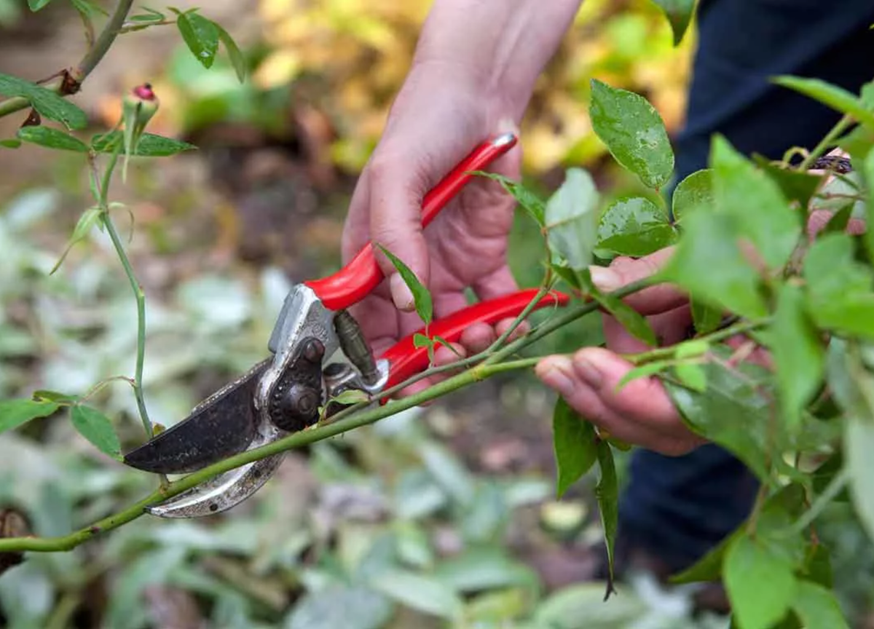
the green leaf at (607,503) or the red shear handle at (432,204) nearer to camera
green leaf

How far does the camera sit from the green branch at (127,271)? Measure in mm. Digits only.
642

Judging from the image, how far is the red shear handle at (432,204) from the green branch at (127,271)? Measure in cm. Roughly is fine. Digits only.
20

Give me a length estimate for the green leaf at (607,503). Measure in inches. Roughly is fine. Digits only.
2

